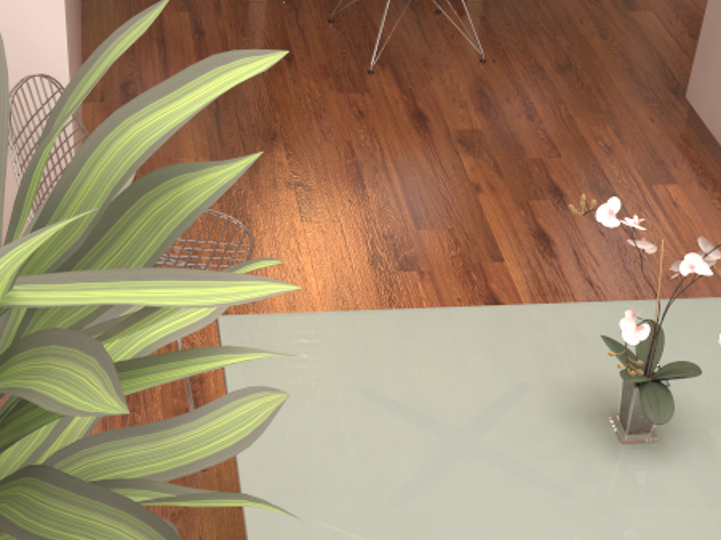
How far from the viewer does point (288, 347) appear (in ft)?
10.4

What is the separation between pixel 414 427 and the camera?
2.95 m

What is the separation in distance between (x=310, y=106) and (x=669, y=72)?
4.98 feet

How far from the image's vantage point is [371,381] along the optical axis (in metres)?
3.08

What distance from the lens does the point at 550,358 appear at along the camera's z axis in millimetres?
3190

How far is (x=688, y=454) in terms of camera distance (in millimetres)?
2943

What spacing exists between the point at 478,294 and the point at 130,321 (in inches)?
127

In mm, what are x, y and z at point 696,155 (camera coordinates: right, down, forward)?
(1232, -416, 5224)

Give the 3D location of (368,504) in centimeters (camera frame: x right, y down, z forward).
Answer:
(2, 46, 275)

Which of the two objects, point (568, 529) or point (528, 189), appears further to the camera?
point (528, 189)

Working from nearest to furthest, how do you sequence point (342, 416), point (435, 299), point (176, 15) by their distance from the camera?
1. point (342, 416)
2. point (435, 299)
3. point (176, 15)

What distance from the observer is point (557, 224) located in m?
4.75

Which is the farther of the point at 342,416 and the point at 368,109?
the point at 368,109

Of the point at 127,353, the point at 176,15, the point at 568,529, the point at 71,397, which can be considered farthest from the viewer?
the point at 176,15

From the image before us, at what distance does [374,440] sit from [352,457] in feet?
0.25

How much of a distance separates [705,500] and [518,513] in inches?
15.4

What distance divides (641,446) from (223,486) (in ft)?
3.76

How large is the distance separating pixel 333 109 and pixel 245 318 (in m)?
2.21

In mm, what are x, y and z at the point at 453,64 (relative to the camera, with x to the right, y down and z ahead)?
(371, -816, 5711)

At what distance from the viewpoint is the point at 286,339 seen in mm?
3180

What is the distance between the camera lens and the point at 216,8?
6.00 meters

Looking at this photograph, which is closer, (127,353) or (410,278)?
(127,353)

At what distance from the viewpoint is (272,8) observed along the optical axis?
604cm
